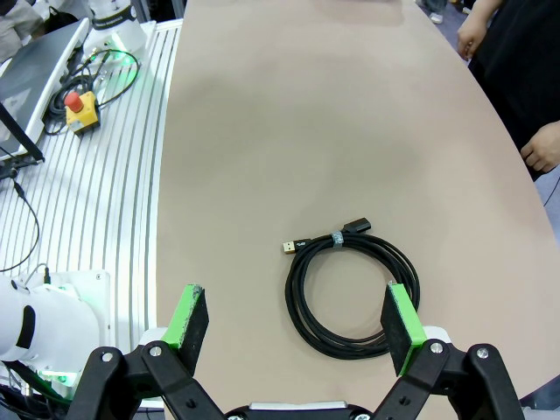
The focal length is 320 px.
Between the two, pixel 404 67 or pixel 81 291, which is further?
pixel 404 67

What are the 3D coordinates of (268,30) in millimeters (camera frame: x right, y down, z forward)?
(-27, -386, 574)

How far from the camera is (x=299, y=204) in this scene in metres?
0.403

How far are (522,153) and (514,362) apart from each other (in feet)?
1.596

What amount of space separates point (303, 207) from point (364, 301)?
0.139m

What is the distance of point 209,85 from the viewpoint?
0.503m

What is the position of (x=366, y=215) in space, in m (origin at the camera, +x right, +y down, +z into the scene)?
(0.109, -0.002, 0.395)

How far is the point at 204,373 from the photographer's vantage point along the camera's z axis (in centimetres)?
31.6

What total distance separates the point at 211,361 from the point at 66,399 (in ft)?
1.051

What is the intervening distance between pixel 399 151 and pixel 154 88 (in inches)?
24.03

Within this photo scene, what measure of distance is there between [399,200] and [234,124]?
26.3cm

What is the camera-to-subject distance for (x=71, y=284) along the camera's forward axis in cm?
48.5

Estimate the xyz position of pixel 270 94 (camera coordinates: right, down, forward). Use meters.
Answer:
(-0.017, -0.199, 0.488)

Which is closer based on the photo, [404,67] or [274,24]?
[404,67]

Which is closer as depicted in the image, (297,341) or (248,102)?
(297,341)

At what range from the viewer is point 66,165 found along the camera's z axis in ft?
2.033

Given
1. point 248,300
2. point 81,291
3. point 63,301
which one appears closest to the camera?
point 248,300

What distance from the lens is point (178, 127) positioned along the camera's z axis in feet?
1.519

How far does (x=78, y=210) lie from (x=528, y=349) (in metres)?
0.824

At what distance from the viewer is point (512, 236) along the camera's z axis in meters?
0.378

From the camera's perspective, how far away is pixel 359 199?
1.329 feet

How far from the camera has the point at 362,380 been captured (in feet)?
1.020

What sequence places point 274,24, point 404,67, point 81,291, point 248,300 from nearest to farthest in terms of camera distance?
point 248,300, point 81,291, point 404,67, point 274,24
